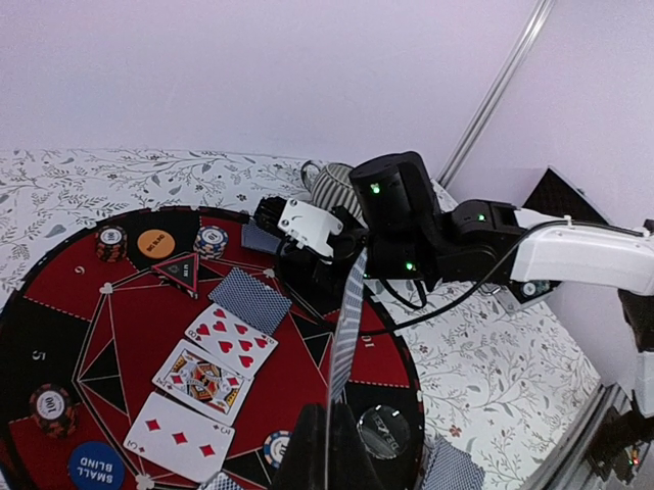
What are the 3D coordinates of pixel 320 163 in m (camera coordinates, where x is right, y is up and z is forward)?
(-0.008, 0.167, 0.745)

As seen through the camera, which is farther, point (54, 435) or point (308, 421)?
point (54, 435)

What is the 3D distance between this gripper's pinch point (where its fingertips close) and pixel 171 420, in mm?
238

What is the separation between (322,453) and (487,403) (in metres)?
0.446

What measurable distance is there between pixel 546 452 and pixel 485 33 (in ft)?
2.825

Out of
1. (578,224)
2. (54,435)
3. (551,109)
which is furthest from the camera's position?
(551,109)

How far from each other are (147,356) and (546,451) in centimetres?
53.5

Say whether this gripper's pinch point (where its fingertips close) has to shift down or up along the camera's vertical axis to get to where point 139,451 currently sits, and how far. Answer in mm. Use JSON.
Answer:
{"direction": "down", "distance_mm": 125}

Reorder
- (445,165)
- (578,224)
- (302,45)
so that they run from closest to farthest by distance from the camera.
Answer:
(578,224), (302,45), (445,165)

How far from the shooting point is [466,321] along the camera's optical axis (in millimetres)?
527

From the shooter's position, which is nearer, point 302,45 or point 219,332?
point 219,332

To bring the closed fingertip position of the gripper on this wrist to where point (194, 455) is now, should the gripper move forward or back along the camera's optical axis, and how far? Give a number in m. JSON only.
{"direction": "forward", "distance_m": 0.150}

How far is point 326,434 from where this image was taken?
7.6 centimetres

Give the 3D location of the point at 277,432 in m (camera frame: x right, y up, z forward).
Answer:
(-0.043, -0.179, 0.290)

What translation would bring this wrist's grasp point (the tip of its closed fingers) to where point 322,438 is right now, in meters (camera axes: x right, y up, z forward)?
(-0.001, 0.005, -0.020)

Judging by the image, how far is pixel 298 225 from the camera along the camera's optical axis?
0.353m

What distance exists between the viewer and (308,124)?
2.204ft

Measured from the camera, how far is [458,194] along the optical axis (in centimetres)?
96.0

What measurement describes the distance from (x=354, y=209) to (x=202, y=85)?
329 millimetres

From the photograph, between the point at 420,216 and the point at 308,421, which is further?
the point at 420,216

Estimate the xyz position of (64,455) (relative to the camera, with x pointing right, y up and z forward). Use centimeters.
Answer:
(-21.3, -17.7, 19.3)

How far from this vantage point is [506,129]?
0.810 meters

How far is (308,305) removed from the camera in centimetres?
42.9

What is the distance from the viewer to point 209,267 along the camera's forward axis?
412 mm

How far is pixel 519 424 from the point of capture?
39.6 centimetres

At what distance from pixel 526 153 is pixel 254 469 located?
0.875 m

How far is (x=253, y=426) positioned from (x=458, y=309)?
15.26 inches
